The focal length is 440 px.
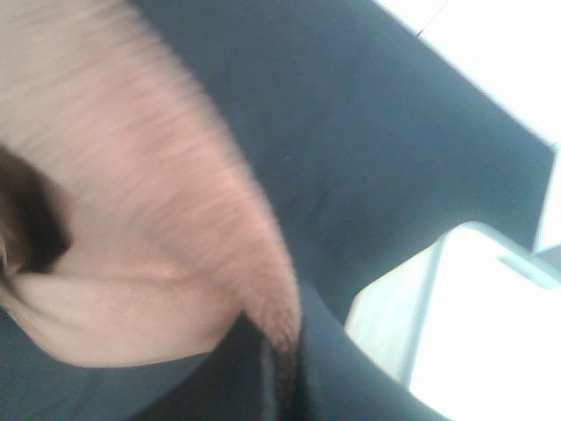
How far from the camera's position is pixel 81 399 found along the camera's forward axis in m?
0.470

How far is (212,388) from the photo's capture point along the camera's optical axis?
69 millimetres

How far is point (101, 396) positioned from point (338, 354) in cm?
48.5

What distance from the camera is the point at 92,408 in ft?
1.543

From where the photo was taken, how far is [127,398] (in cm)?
48.3

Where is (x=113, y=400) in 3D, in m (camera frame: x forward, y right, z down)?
(0.480, -0.181, 0.222)

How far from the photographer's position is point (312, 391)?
0.233ft

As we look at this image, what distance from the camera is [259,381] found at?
0.071 meters

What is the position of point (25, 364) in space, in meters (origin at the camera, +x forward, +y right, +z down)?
(0.463, -0.266, 0.177)

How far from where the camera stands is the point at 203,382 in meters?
0.072

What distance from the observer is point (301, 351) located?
0.279 ft

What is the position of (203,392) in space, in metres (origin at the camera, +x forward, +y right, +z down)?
(0.068, -0.012, 0.030)

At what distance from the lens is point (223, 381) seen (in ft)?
0.231
